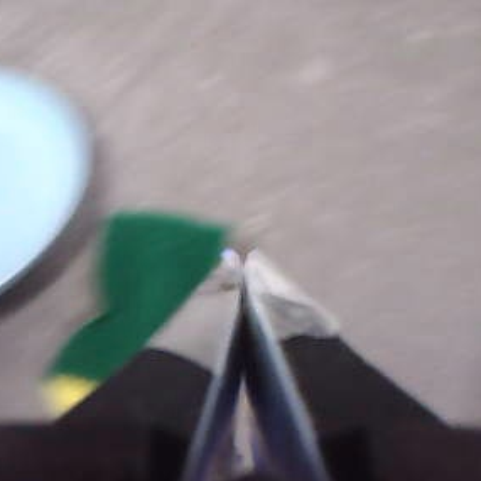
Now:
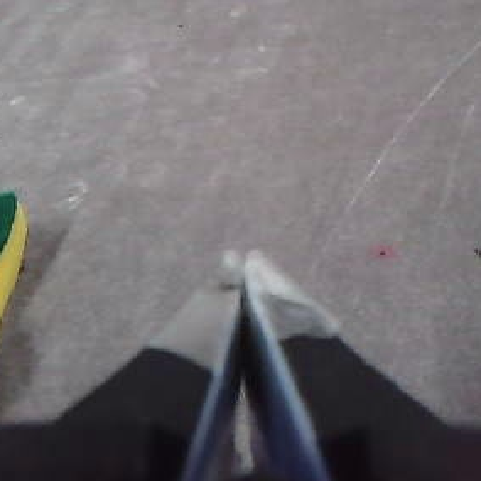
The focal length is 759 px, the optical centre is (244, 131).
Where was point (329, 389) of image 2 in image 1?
on the gripper
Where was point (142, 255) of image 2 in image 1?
[321, 301]
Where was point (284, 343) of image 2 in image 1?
on the gripper
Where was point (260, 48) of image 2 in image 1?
[442, 92]
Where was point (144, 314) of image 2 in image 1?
hidden
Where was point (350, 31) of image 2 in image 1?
out of view
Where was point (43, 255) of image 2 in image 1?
hidden
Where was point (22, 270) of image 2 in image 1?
hidden
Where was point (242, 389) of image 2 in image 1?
on the gripper
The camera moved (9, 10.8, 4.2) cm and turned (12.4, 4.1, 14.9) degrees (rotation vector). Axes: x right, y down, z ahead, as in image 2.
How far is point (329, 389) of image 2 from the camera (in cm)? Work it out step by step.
Match in image 1: it moves with the camera, so can't triangulate
Depth by eye ≈ 8.7 cm
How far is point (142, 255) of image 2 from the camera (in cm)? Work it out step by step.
Match in image 1: (321, 301)
Lens distortion: small
With the camera's turn undone = (321, 301) rotated by (-12.4, -4.1, -14.9) degrees = (336, 461)
Parallax in y = 461 - 255 = 206 px
Pixels from centre = 461 - 131 = 330 px
Depth = (focal length · move down - pixels from centre · move ahead) / parallax = (759 · 10.8 - 330 · 4.2) / 206 = (8197.2 - 1386) / 206 = 6811.2 / 206 = 33.1 cm
